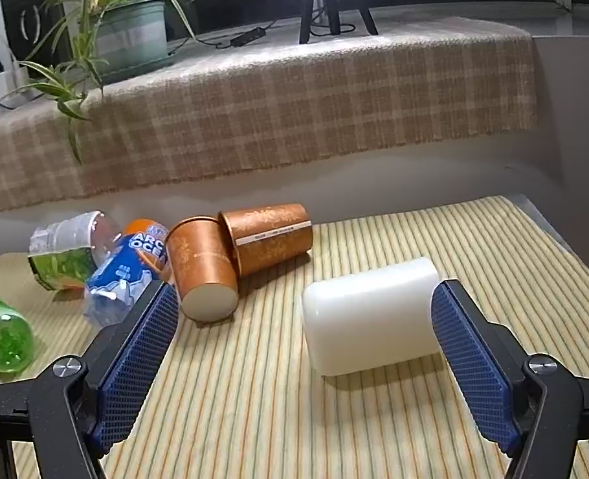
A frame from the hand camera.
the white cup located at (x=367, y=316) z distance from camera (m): 0.256
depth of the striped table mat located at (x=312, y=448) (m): 0.241
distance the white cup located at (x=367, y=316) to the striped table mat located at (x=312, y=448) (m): 0.097
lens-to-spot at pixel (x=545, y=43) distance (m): 0.391
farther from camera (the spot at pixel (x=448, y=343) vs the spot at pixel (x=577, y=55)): spot at pixel (x=577, y=55)
